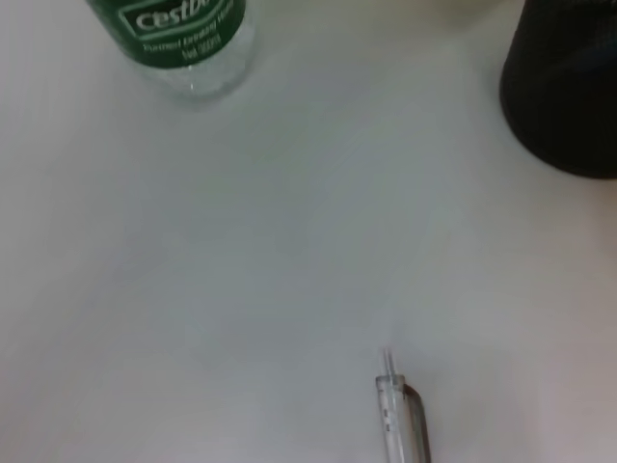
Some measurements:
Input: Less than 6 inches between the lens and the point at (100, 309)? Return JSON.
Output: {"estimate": false}
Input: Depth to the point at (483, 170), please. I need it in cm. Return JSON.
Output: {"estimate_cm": 23.9}
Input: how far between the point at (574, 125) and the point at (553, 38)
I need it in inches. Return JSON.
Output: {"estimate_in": 1.5}
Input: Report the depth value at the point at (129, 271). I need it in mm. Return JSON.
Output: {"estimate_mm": 242}
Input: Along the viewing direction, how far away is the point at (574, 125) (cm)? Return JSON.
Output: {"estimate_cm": 21.0}
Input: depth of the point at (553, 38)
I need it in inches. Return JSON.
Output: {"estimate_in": 7.3}
